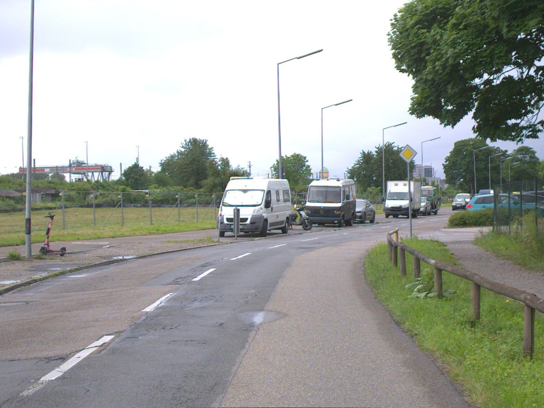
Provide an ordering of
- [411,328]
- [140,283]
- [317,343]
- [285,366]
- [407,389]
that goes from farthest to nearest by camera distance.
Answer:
[140,283] > [411,328] > [317,343] > [285,366] > [407,389]

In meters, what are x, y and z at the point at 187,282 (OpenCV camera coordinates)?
(-1.56, 1.43, 21.46)

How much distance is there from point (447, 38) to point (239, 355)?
45.0 feet

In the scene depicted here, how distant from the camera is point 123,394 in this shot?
8.83 m

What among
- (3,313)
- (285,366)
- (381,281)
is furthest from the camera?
(381,281)

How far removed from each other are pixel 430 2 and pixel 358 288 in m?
8.04

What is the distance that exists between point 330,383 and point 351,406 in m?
1.01

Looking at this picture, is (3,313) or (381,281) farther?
(381,281)

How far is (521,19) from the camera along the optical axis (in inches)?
815

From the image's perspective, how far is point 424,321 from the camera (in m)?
13.4

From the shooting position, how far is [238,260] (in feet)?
91.2

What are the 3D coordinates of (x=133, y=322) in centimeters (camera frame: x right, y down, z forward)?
(-169, 143, 1424)

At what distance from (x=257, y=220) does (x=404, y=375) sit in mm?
38440

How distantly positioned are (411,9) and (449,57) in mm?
2060

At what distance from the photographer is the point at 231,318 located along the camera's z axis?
48.3 feet

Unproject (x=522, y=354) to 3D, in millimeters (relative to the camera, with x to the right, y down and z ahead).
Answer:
(2120, 1259, 9838)

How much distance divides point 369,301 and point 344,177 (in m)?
51.1

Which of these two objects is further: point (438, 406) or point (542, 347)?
point (542, 347)

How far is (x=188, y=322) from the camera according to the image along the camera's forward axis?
14.3m

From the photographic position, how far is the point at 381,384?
915 cm

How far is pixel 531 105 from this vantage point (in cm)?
2595

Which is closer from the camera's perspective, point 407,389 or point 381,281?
point 407,389

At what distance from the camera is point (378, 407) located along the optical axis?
27.0ft
